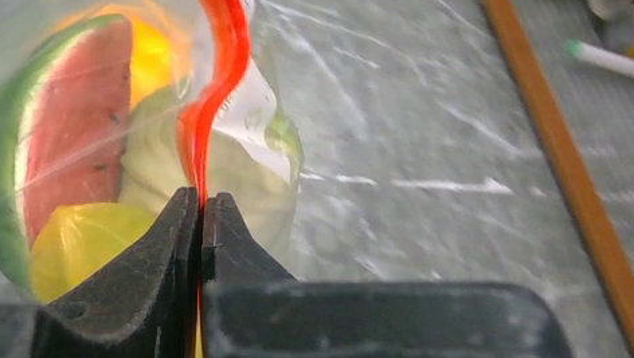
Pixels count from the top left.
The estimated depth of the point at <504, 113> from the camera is 0.512 meters.
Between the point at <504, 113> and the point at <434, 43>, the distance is 0.082 meters.
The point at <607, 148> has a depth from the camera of 0.529 meters.
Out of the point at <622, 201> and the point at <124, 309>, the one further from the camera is the point at <622, 201>.
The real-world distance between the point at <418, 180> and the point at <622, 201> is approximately 0.177 meters.
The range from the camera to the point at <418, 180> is 0.469 meters.
